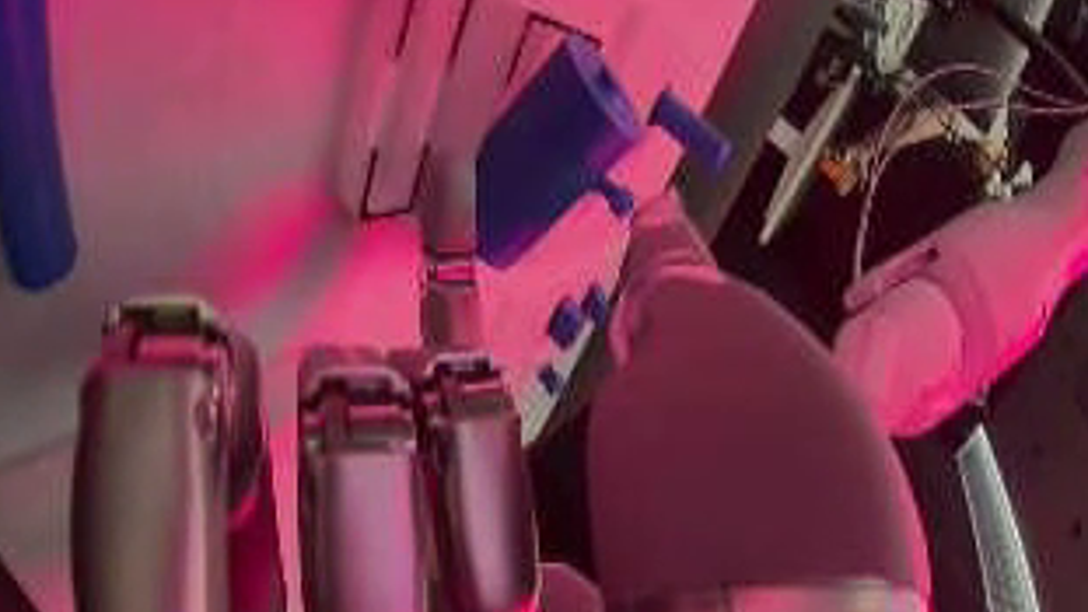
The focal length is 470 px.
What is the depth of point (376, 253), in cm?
14.9
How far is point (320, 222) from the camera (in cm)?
12.3
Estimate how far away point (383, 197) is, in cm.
12.5
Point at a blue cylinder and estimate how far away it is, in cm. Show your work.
Position in the image: (568, 124)
Endpoints: (500, 120), (583, 190)
Apparent span = √((583 - 500)² + (190 - 120)²) = 109 px
True span ≈ 2.9 cm
Distance = focal length · true span / apparent span = 470 · 2.9 / 109 = 12.5 cm
